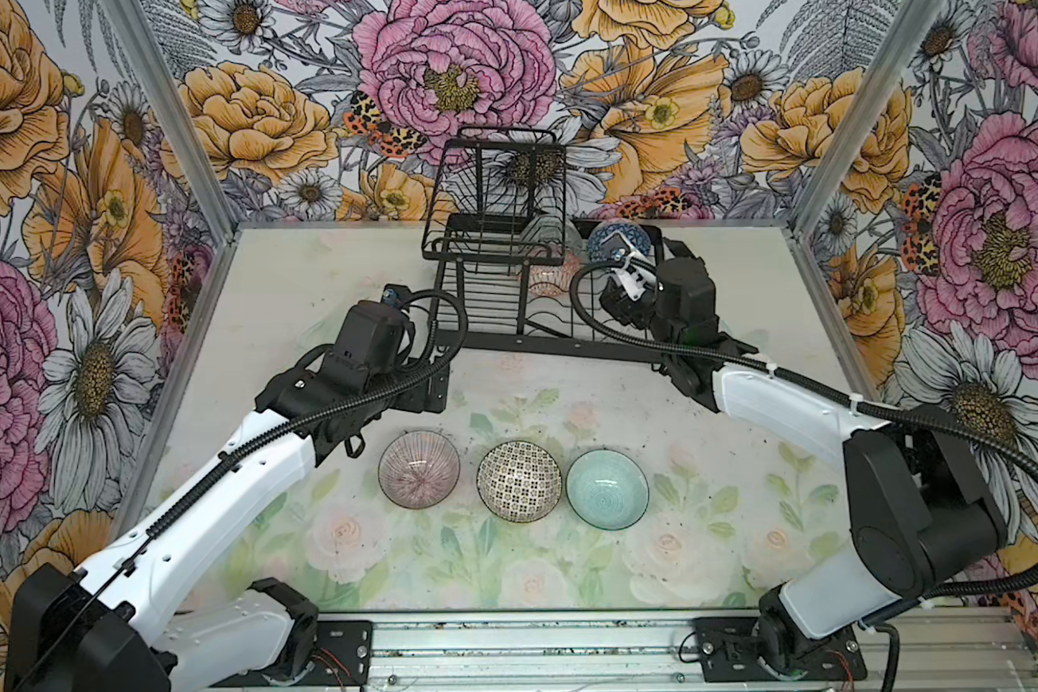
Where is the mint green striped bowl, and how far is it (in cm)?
(606, 488), 87.4 cm
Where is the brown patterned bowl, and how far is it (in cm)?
(517, 481), 88.6 cm
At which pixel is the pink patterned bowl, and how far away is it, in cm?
(419, 468), 89.6 cm
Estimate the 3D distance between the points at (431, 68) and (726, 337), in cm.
64.3
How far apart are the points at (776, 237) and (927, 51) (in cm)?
41.3
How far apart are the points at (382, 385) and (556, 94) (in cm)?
63.7
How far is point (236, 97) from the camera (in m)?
1.053
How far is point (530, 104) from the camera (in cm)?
107.0
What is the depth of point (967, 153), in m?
0.854
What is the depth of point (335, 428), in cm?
54.7
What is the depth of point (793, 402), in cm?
56.1
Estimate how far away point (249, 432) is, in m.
0.514
